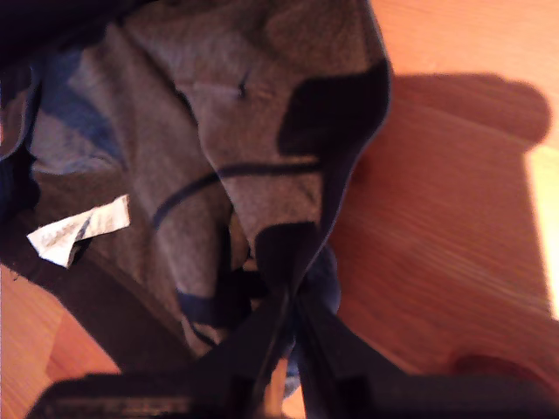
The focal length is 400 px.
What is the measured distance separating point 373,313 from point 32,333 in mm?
237

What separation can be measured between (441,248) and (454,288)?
0.015 m

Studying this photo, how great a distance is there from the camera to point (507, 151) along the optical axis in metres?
0.140

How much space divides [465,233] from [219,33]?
129 mm

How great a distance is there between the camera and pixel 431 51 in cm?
15.2

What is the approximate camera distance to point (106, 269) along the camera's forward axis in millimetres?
219

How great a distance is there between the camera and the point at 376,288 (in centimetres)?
16.1

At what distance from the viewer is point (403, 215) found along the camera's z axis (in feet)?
0.512

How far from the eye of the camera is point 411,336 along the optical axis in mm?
155

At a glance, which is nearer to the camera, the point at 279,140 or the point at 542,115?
the point at 542,115

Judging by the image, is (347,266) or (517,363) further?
(347,266)

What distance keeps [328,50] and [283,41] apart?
0.065 ft

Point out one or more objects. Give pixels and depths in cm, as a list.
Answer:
- underwear (175, 131): 18.5 cm
- label (77, 229): 22.3 cm

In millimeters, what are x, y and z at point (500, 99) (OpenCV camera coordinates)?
(76, -39, 141)

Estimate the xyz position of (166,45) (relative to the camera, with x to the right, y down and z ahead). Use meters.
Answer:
(-0.054, -0.075, 0.183)

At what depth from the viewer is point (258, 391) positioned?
7.7 centimetres

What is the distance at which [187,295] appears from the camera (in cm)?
17.4
